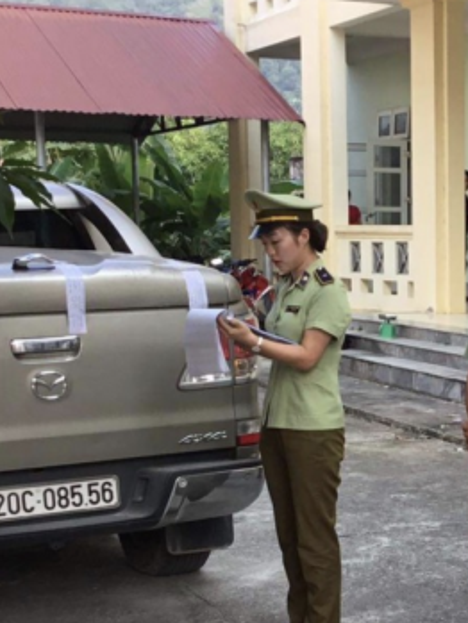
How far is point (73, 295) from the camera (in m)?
4.18
